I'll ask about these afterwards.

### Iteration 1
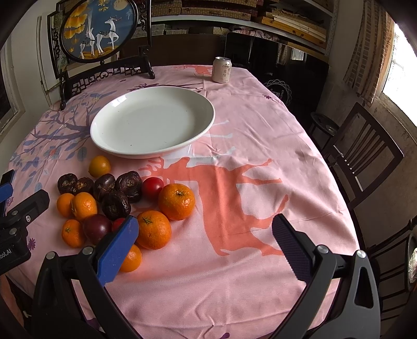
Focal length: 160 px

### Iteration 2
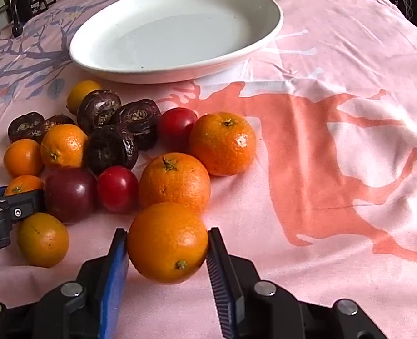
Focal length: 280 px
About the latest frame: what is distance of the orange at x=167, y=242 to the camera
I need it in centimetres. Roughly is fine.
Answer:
10 centimetres
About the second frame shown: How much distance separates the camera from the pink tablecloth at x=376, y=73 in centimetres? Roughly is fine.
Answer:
24 centimetres
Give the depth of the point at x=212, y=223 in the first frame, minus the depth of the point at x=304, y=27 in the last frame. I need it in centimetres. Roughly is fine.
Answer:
-12 centimetres
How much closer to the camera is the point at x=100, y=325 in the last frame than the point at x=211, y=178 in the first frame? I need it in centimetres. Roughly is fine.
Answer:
18 centimetres
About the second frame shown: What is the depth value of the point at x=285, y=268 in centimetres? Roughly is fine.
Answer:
15 centimetres
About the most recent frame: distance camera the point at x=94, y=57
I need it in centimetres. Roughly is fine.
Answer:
29 centimetres
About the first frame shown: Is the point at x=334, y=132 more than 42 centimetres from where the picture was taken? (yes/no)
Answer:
yes
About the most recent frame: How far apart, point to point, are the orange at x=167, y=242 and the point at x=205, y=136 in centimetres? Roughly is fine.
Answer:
9 centimetres
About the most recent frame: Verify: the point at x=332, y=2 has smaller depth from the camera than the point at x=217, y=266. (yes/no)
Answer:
no
